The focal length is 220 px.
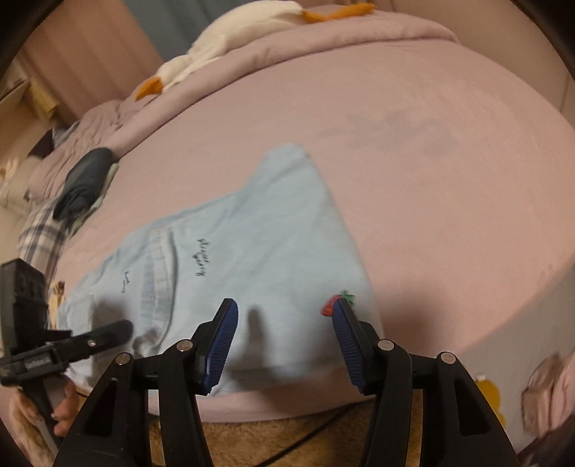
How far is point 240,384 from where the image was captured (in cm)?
13.4

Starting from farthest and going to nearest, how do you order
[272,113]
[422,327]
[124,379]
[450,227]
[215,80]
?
[215,80] → [272,113] → [450,227] → [422,327] → [124,379]

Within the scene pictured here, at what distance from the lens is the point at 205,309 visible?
17.5 cm

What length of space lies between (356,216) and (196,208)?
6.74 inches

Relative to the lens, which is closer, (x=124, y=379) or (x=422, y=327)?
(x=124, y=379)

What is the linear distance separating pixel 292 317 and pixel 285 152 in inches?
6.97

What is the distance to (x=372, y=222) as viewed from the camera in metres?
0.161

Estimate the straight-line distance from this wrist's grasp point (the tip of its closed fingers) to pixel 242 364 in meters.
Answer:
0.058

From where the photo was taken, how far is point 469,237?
0.126 m

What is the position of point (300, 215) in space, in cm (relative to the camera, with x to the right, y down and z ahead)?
(1.3, -2.6, 18.6)

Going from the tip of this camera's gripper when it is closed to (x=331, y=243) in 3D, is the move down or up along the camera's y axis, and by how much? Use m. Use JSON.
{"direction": "up", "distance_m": 0.038}

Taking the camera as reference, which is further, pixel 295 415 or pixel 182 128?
pixel 182 128

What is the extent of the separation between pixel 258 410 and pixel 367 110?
0.332m

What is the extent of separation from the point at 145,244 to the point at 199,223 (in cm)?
8.3

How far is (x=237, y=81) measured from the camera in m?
0.472

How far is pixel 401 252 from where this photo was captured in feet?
0.467

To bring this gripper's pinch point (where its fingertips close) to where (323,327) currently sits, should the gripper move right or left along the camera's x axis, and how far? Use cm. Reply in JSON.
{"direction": "right", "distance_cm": 2.3}

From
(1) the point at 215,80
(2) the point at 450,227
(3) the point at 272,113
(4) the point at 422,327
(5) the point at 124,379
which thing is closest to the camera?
(5) the point at 124,379

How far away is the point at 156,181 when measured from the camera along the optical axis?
0.333 metres

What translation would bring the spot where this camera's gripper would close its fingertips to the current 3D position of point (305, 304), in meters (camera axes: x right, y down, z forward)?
(0.012, 0.003, 0.018)

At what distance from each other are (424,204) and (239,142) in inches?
9.76

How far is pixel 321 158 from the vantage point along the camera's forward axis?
8.31 inches

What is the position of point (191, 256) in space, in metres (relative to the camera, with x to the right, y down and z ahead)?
(-0.094, 0.010, 0.210)

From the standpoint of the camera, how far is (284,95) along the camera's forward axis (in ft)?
1.052

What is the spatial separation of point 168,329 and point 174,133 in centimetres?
45.6

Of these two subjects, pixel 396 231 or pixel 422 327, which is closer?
pixel 422 327

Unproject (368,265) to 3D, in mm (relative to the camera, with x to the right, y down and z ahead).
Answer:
(58, 13, 147)
